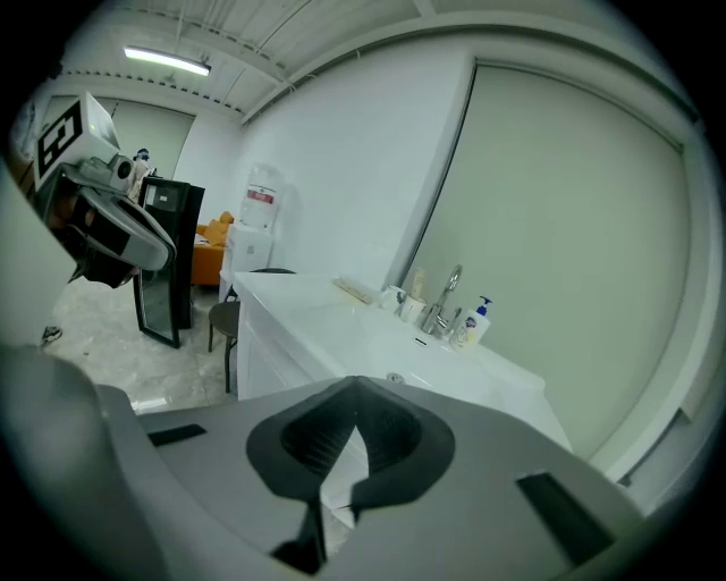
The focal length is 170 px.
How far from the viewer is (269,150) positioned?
1413 mm

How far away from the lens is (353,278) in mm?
818

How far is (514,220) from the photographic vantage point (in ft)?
1.85

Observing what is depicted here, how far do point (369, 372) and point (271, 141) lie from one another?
92.00 inches

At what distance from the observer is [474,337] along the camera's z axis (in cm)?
48.2

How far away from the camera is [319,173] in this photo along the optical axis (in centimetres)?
96.7

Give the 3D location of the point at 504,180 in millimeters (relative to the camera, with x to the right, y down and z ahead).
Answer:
(648, -496, 566)

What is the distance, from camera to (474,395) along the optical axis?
0.44 metres

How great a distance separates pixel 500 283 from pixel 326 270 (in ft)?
2.80

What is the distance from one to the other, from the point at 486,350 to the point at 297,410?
2.224ft

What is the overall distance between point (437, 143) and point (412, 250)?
50.8 centimetres

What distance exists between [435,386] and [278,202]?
4.805 feet

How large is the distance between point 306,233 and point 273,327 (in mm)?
835

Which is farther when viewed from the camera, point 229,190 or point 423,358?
point 229,190

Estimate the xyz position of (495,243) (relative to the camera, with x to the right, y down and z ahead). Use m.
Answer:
(0.576, -0.201, 0.617)

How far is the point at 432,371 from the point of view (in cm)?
51.7

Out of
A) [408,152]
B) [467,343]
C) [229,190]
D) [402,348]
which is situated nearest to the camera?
[467,343]

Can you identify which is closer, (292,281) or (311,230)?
(292,281)

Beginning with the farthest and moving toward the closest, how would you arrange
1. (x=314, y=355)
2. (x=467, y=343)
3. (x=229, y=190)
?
(x=229, y=190)
(x=467, y=343)
(x=314, y=355)

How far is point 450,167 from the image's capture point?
69.3 centimetres

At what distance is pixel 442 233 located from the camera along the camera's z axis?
2.427 feet

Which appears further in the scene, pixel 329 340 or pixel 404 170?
pixel 404 170

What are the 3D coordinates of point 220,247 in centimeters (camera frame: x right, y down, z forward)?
(-121.5, -36.3, 121.4)
